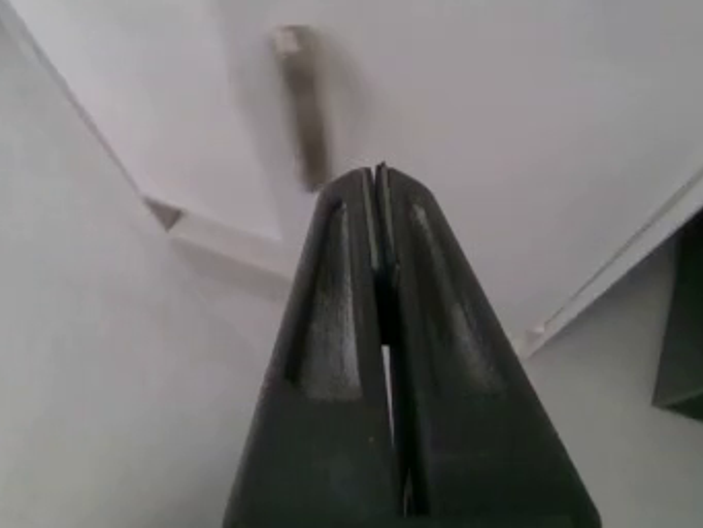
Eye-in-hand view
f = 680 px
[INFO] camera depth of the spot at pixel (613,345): 897 millimeters
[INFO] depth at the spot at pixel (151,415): 916 millimeters
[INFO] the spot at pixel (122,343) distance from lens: 941 millimeters
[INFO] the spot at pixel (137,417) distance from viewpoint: 917 millimeters
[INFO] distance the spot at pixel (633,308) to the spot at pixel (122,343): 688 millimeters
